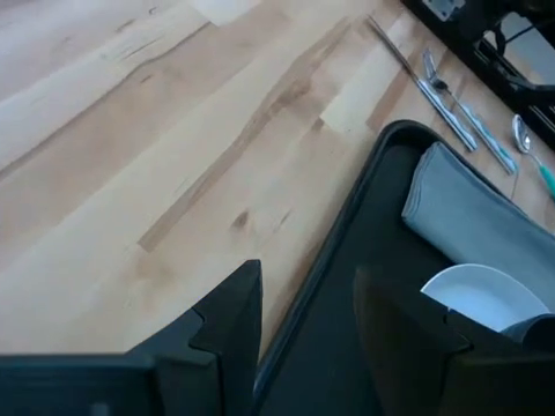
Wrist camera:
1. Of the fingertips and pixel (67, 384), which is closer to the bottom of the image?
pixel (67, 384)
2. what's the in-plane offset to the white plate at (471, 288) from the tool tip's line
right 7.3 inches, down 5.6 inches
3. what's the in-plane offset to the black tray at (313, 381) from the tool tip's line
right 0.7 inches, down 6.2 inches
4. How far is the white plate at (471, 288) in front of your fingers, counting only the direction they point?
about 8.9 inches
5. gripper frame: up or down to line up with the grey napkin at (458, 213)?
down
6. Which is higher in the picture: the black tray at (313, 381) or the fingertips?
the fingertips
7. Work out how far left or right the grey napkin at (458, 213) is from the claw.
right 7.6 inches
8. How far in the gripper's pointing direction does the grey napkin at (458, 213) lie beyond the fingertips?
about 11.6 inches
